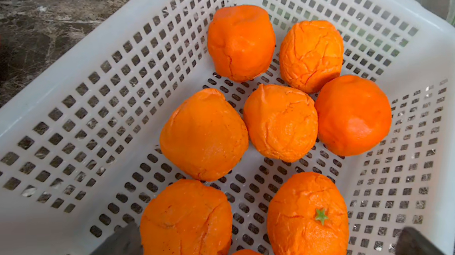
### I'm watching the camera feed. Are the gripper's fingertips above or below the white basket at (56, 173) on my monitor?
In the picture, the gripper's fingertips are below the white basket at (56, 173).

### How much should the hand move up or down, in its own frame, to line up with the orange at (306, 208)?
The TCP, moving up or down in the end effector's frame to center on the orange at (306, 208), needs to go 77 mm down.

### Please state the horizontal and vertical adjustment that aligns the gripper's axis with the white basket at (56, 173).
To center the white basket at (56, 173) on the tool axis, the gripper moves 146 mm to the left and 46 mm down.

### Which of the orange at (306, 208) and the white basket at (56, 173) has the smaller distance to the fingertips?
Between the orange at (306, 208) and the white basket at (56, 173), my fingertips are closest to the orange.

